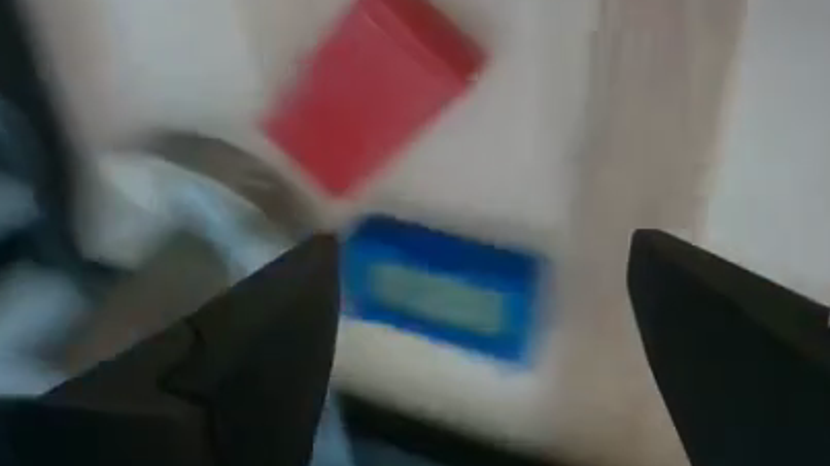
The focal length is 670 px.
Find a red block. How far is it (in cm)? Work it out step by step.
Position in the image: (394, 64)
Opposite edges: (324, 43), (416, 132)
Apparent size = √((416 - 324)² + (132 - 43)²) = 128 px
True size ≈ 3.4 cm
Distance = focal length × true size / apparent size = 670 × 3.4 / 128 = 17.8 cm
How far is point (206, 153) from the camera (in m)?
0.228
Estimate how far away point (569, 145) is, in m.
0.179
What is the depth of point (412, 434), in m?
0.273
